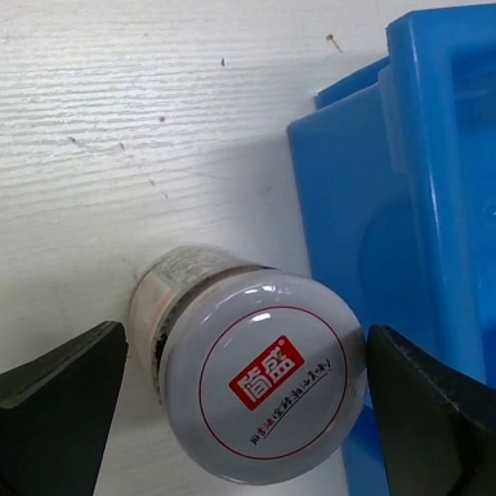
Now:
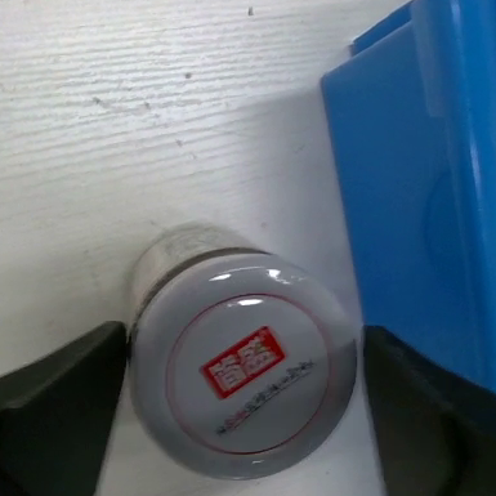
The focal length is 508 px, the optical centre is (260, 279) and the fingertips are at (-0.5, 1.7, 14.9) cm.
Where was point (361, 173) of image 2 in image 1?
[326, 215]
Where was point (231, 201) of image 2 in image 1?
[201, 239]
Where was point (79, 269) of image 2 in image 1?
[47, 304]
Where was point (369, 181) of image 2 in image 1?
[334, 223]
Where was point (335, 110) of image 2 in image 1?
[301, 156]
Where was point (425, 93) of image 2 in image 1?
[390, 146]
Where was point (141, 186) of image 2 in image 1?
[113, 223]
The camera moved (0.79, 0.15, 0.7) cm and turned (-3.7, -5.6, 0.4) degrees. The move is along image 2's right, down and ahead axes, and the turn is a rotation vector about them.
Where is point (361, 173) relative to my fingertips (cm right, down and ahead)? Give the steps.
Match in image 1: (326, 215)
Lens distortion: small
Without the rotation = (326, 215) rotated by (3.7, 5.6, -0.4) degrees = (378, 179)
Shift in x = 378 - 361 = 17 px
Pixels from centre = 378 - 260 = 118 px
Depth = (focal length * move right - pixels from centre * move ahead) / shift = (508 * 0.79 - 118 * 0.7) / 17 = (401.32 - 82.6) / 17 = 318.72 / 17 = 18.7 cm
Right of the camera = (x - centre x) * depth / focal length = (361 - 260) * 18.7 / 508 = 3.7 cm
Down from the camera = (y - centre y) * depth / focal length = (173 - 279) * 18.7 / 508 = -3.9 cm
Offset = (right, down, depth) - fingertips = (3.7, -3.9, 18.7) - (-0.5, 1.7, 14.9) = (4.2, -5.6, 3.8) cm
Would closing now pinch that exact spot? no
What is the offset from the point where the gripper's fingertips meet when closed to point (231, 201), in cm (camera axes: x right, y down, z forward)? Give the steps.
Match in image 1: (201, 239)
Lens distortion: small
Without the rotation = (201, 239) rotated by (3.7, 5.6, -0.4) degrees = (250, 206)
Shift in x = 250 - 231 = 19 px
Pixels from centre = 250 - 260 = -10 px
Depth = (focal length * move right - pixels from centre * move ahead) / shift = (508 * 0.79 - (-10) * 0.7) / 19 = (401.32 - (-7)) / 19 = 408.32 / 19 = 21.5 cm
Right of the camera = (x - centre x) * depth / focal length = (231 - 260) * 21.5 / 508 = -1.2 cm
Down from the camera = (y - centre y) * depth / focal length = (201 - 279) * 21.5 / 508 = -3.3 cm
Offset = (right, down, depth) - fingertips = (-1.2, -3.3, 21.5) - (-0.5, 1.7, 14.9) = (-0.7, -5.0, 6.6) cm
Would closing now pinch that exact spot? no
